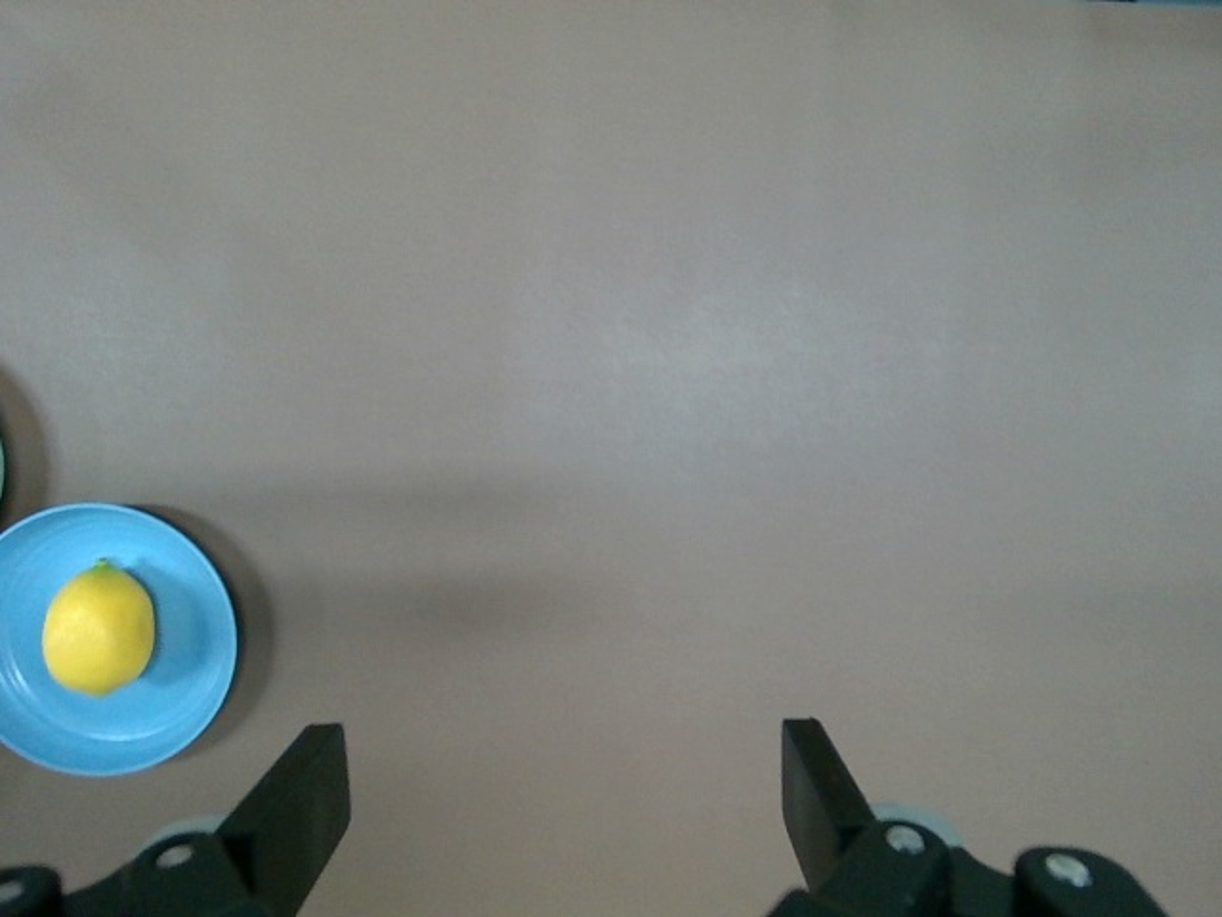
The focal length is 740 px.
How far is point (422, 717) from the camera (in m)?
0.563
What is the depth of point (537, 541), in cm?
55.7
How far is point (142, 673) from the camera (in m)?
0.544
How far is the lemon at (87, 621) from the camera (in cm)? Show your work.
True size ≈ 7.6 cm
Opposite edges: (58, 592), (139, 673)
Size in the image = sqrt((139 - 58)^2 + (673 - 592)^2) = 115 px
Distance from the camera = focal length * true size / size in the image = 740 * 7.6 / 115 = 48.9 cm
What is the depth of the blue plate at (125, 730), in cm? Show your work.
True size ≈ 19.6 cm
Opposite edges: (118, 507), (118, 774)
Size in the image = 774 - 507 = 267 px
Distance from the camera = focal length * true size / size in the image = 740 * 19.6 / 267 = 54.3 cm
